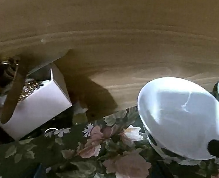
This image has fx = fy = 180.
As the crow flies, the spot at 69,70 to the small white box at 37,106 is 8.3 centimeters.
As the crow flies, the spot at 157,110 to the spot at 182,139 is 5.8 centimeters.
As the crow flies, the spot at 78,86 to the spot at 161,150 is 13.5 centimeters.
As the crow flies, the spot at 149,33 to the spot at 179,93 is 11.1 centimeters.
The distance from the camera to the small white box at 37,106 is 14.7 centimeters.
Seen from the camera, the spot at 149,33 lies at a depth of 21.4 centimeters.
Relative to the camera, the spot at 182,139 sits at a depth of 24.0 centimeters.
